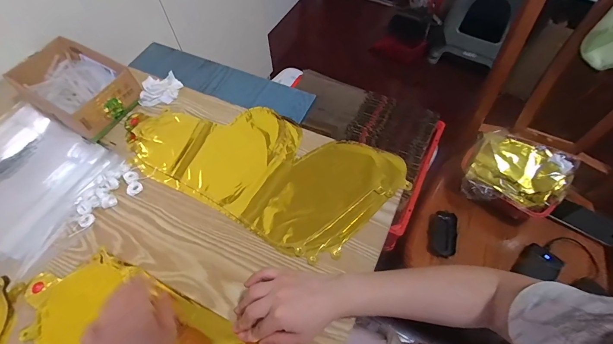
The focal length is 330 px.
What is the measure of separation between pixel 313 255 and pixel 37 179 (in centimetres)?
46.4

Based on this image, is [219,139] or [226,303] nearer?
[226,303]

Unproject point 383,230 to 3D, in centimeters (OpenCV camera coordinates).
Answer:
(11.1, 8.4, 47.1)

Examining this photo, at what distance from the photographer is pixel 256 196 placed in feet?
1.66

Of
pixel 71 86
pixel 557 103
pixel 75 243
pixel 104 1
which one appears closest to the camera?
pixel 75 243

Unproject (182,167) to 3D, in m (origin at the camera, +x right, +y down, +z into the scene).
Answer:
(-0.204, -0.007, 0.538)

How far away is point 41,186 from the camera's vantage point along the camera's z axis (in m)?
0.53

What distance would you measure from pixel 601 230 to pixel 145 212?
110.6cm

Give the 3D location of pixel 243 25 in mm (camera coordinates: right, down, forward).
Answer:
(-284, -659, 1474)

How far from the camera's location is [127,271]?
1.438 ft

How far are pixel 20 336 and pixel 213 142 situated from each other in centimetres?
35.9

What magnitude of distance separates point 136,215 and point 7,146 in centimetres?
28.7

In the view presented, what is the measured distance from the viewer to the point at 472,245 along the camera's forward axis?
0.81 metres

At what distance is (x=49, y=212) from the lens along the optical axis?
1.659 ft

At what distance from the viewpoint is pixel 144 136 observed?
1.890ft

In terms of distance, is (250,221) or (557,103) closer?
(250,221)

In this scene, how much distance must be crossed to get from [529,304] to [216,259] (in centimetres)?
37.9

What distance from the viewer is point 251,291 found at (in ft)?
1.34

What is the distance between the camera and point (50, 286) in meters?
0.44

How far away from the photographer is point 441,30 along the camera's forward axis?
173.9 cm

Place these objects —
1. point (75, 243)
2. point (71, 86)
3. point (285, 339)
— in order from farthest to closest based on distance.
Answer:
point (71, 86)
point (75, 243)
point (285, 339)

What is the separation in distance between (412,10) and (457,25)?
329 mm
